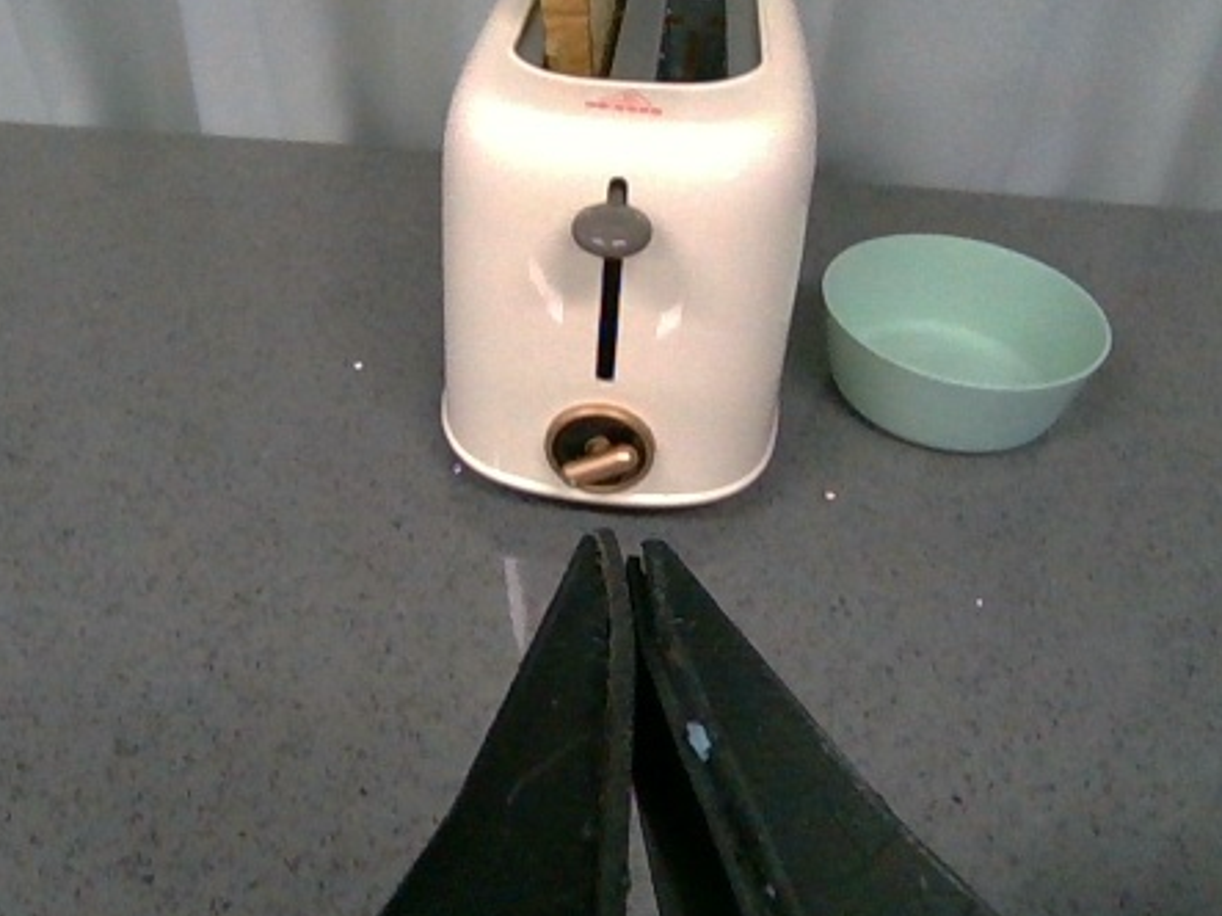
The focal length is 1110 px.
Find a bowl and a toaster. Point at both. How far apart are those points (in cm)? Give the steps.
Bowl: at (964, 343), depth ≈ 52.7 cm
Toaster: at (624, 205), depth ≈ 33.6 cm
Offset across the image ≈ 18.7 cm
Depth offset = 52.7 - 33.6 = 19.1 cm
Total distance = sqrt(offset across the image^2 + depth offset^2) = sqrt(18.7^2 + 19.1^2) = 26.7 cm
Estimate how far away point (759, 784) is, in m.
0.07
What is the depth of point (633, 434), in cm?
38.8
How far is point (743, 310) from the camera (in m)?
0.37
